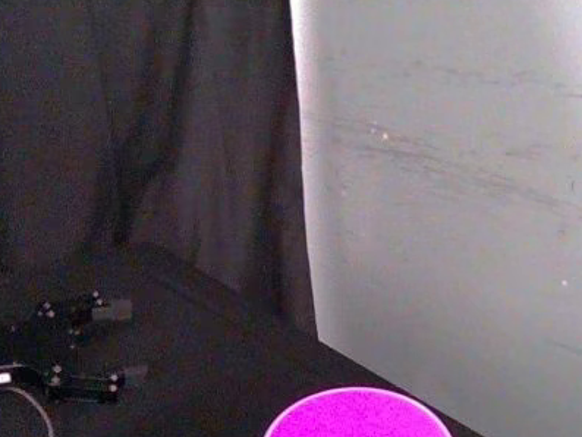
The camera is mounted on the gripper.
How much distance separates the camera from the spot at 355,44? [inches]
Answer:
Looks like 36.3 in.
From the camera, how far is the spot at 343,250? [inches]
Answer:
Looks like 41.1 in.
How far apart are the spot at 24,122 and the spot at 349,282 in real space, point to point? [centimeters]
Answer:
Best guess: 58.5 cm.
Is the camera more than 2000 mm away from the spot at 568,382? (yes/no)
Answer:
no
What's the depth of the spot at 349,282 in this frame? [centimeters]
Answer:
It's about 105.5 cm away.
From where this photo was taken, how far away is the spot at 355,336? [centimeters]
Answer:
About 107.9 cm.
